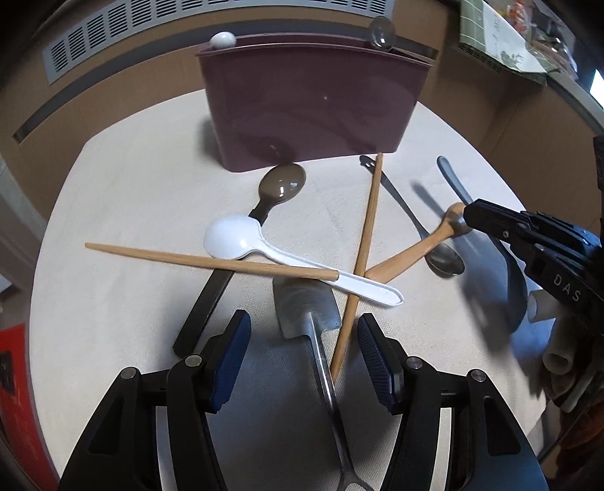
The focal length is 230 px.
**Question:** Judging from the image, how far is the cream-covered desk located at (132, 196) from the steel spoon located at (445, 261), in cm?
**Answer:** around 26.3 cm

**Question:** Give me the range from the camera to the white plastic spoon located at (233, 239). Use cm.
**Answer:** around 13.6 cm

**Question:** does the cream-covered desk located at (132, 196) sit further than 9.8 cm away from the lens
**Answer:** yes

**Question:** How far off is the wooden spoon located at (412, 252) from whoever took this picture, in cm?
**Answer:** around 14.9 cm

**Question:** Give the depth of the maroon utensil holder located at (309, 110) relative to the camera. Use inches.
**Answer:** around 5.8 in

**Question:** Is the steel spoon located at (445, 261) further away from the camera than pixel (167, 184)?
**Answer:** no

